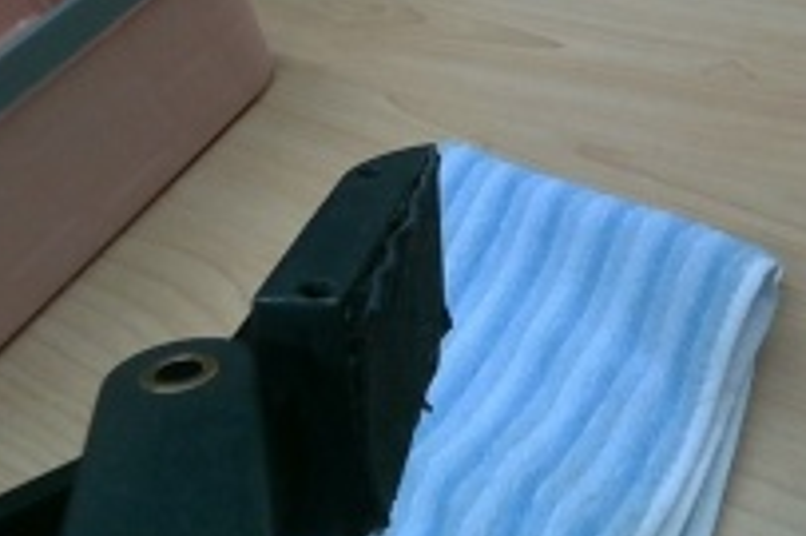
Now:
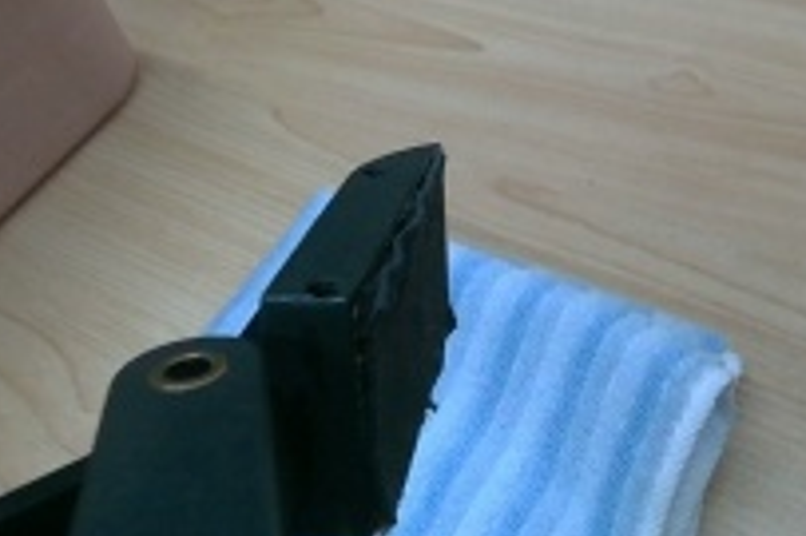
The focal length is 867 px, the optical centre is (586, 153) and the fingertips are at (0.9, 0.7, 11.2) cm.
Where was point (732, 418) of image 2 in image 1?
[774, 305]
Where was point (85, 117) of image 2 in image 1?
[237, 100]
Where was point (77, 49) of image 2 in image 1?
[235, 44]
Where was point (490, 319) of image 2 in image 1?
[581, 240]
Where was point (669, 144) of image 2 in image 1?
[719, 117]
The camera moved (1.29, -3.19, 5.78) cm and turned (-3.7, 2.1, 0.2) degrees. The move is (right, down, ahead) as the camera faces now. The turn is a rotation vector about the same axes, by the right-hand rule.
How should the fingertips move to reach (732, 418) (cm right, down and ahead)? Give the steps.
In image 1: (774, 305)
Lens distortion: small
Without the rotation = (774, 305) rotated by (3.7, -2.1, -0.2) degrees = (740, 246)
Disparity in y = 246 - 418 = -172 px
Pixels from centre = 246 - 153 = 93 px
Depth = (focal length * move down - pixels from centre * move ahead) / disparity = (867 * (-3.19) - 93 * 5.78) / (-172) = (-2765.73 - 537.54) / (-172) = -3303.27 / (-172) = 19.2 cm
Right of the camera = (x - centre x) * depth / focal length = (732 - 586) * 19.2 / 867 = 3.2 cm
Down from the camera = (y - centre y) * depth / focal length = (418 - 153) * 19.2 / 867 = 5.9 cm
Offset = (right, down, depth) - fingertips = (3.2, 5.9, 19.2) - (0.9, 0.7, 11.2) = (2.3, 5.2, 8.0) cm
Between the fingers? no
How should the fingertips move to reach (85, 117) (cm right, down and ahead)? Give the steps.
In image 1: (237, 100)
Lens distortion: small
Without the rotation = (237, 100) rotated by (3.7, -2.1, -0.2) degrees = (197, 44)
Disparity in x = 197 - 85 = 112 px
Pixels from centre = 197 - 586 = -389 px
Depth = (focal length * move right - pixels from centre * move ahead) / disparity = (867 * 1.29 - (-389) * 5.78) / 112 = (1118.43 - (-2248.42)) / 112 = 3366.85 / 112 = 30.1 cm
Right of the camera = (x - centre x) * depth / focal length = (85 - 586) * 30.1 / 867 = -17.4 cm
Down from the camera = (y - centre y) * depth / focal length = (117 - 153) * 30.1 / 867 = -1.2 cm
Offset = (right, down, depth) - fingertips = (-17.4, -1.2, 30.1) - (0.9, 0.7, 11.2) = (-18.3, -1.9, 18.9) cm
Between the fingers? no
